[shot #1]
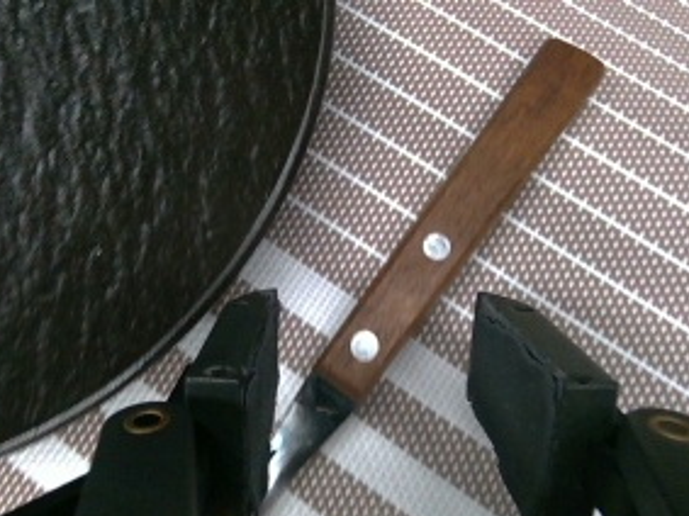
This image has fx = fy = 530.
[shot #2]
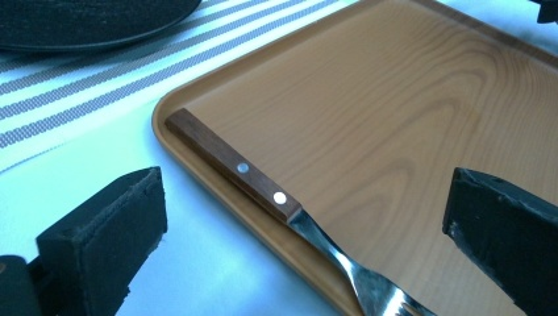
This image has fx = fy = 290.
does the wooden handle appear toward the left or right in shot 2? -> left
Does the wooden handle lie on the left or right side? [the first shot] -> right
